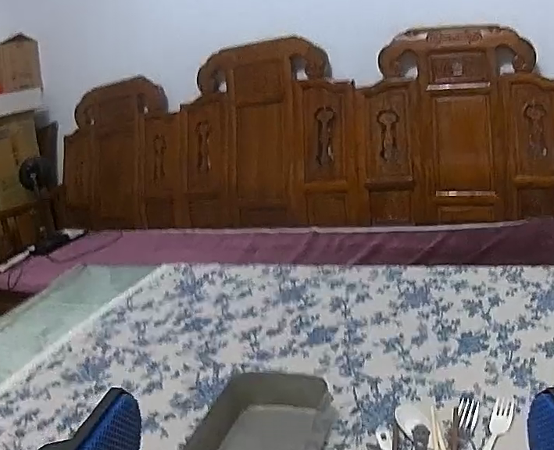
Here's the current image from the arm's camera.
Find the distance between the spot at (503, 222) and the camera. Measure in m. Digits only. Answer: 1.398
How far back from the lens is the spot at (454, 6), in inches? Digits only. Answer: 55.3
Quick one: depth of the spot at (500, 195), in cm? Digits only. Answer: 139.9
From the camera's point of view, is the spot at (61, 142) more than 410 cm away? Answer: no
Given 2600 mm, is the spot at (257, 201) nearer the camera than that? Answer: yes
